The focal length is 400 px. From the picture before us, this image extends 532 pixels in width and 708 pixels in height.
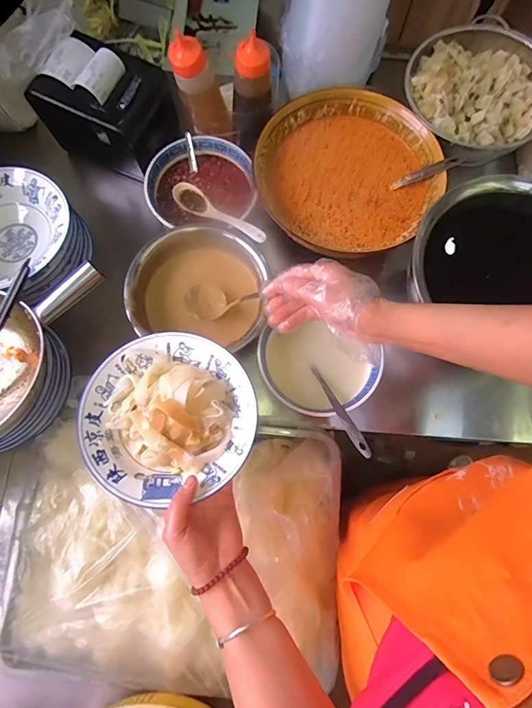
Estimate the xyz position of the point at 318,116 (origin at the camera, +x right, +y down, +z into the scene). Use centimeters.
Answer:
(8.7, -39.5, 66.8)

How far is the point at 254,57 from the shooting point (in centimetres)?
54.5

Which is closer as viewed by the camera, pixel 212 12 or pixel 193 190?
pixel 193 190

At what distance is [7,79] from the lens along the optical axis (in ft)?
1.97

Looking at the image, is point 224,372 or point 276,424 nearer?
point 224,372

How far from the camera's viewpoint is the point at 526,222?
62.6 centimetres

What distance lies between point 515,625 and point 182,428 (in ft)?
1.13

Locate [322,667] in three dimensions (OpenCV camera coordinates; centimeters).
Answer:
(7.2, 40.0, 51.3)

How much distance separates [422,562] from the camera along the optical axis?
0.830 ft

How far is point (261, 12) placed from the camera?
1.08 metres

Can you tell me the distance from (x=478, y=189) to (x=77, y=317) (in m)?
0.71

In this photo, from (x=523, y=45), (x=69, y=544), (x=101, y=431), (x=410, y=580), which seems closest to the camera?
(x=410, y=580)

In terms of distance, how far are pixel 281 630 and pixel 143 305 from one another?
0.45 m

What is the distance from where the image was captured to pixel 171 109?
2.376 ft

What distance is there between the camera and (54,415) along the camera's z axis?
0.58 metres

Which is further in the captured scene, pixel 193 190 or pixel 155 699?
pixel 193 190

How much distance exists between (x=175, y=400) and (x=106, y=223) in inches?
23.89

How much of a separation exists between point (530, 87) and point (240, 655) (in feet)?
2.99

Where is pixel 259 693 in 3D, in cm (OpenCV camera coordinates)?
(-0.6, 30.2, 35.8)

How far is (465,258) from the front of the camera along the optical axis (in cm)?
68.6

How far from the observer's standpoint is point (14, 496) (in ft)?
1.97

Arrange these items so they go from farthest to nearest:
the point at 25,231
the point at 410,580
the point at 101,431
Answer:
the point at 25,231
the point at 101,431
the point at 410,580

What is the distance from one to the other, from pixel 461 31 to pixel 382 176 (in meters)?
0.29
